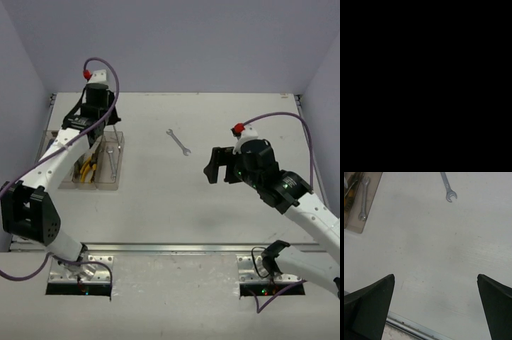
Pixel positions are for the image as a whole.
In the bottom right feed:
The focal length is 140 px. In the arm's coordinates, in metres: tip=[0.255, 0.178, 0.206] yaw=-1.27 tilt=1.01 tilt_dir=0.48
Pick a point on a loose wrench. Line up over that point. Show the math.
Loose wrench: at (448, 187)
Spot straight below the gripper: (459, 277)
Error right in the picture ≈ -0.019 m
Error up in the picture ≈ 0.251 m
Picture right, in the arm's axes = (cos(yaw), sin(yaw)) = (cos(-1.27), sin(-1.27)) = (0.296, -0.955)
Picture up, in the arm's axes = (-sin(yaw), cos(yaw)) = (0.955, 0.296)
Move = error right × picture right + error up × picture up = -0.019 × (0.296, -0.955) + 0.251 × (0.955, 0.296) = (0.234, 0.092) m
New position = tip + move = (0.255, 0.178) + (0.234, 0.092) = (0.489, 0.270) m
Length of the move = √(0.234² + 0.092²) = 0.251 m
Lined up to begin with (within 0.02 m)? 0.251 ≥ 0.02, so no
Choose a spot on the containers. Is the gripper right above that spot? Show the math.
Containers: at (356, 228)
Spot straight below the gripper: (459, 277)
Error right in the picture ≈ -0.333 m
Error up in the picture ≈ 0.166 m
Picture right, in the arm's axes = (cos(yaw), sin(yaw)) = (cos(-1.27), sin(-1.27)) = (0.296, -0.955)
Picture up, in the arm's axes = (-sin(yaw), cos(yaw)) = (0.955, 0.296)
Move = error right × picture right + error up × picture up = -0.333 × (0.296, -0.955) + 0.166 × (0.955, 0.296) = (0.060, 0.367) m
New position = tip + move = (0.255, 0.178) + (0.060, 0.367) = (0.315, 0.545) m
Length of the move = √(0.060² + 0.367²) = 0.372 m
Lined up (within 0.02 m)? 0.372 ≥ 0.02, so no
